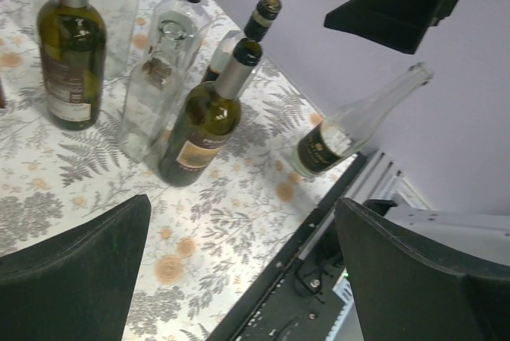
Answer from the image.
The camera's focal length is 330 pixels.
**Question:** How long is a straight line from the fingertips to the wine bottle at (71, 29)?
**Answer:** 0.322 meters

**Question:** Is the arm lined up on the dark bottle at (266, 12), give or take 0.03 meters? Write 1 for yes and 0 for no.
**Answer:** 0

**Question:** how far do the fingers have to go forward to get to the dark bottle at (266, 12)
**Answer:** 0.312 meters

